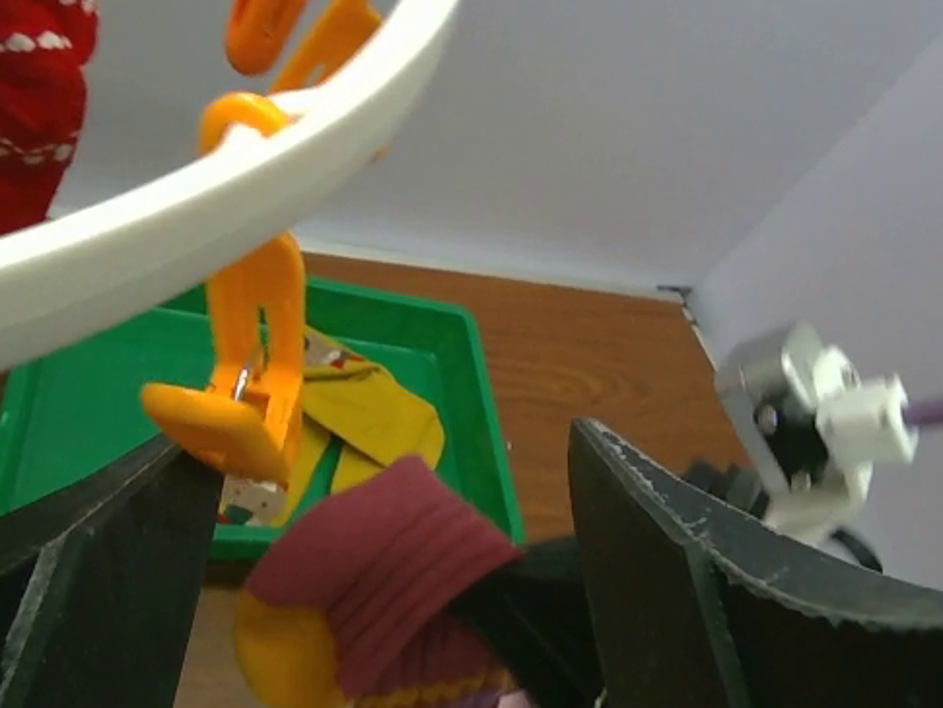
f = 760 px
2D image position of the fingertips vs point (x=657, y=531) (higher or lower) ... higher
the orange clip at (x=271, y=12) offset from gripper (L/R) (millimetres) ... 32 left
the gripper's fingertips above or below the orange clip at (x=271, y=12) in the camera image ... below
